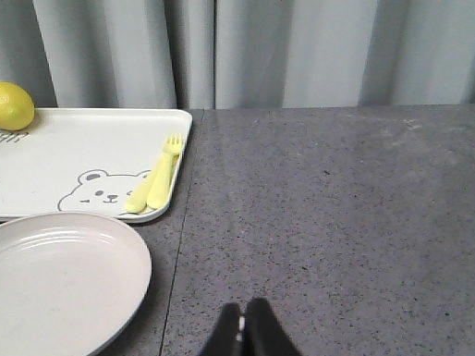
[request] Please report the distance between the fingertips and the plate located at <46, 287>.
[reply] 35.5 cm
